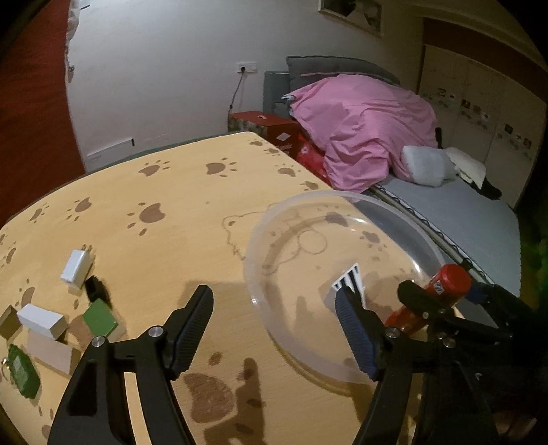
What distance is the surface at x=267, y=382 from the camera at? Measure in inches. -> 5.2 in.
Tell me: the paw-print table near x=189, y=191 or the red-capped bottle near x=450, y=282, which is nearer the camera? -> The nearer one is the red-capped bottle.
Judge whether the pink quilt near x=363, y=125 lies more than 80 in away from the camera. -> no
